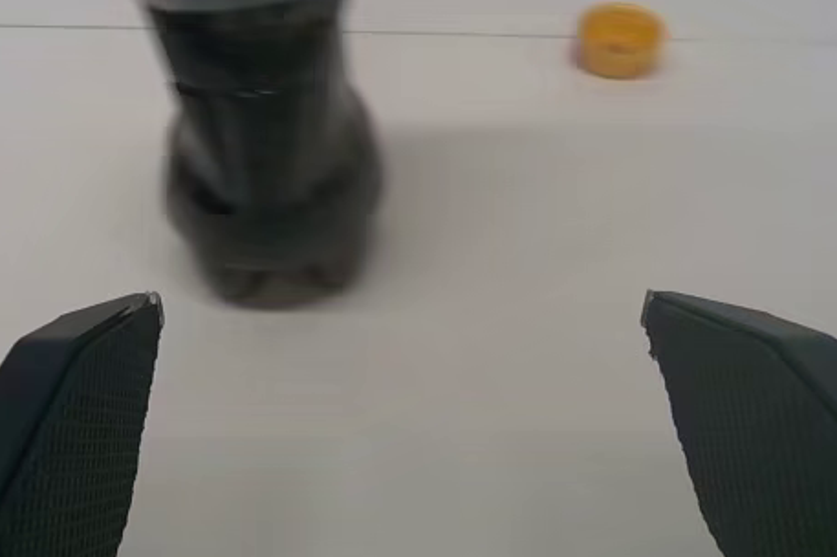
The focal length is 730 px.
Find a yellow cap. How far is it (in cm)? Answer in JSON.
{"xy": [621, 37], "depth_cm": 27.4}
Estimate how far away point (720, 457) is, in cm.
8.4
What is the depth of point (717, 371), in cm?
8.5
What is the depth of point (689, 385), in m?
0.091
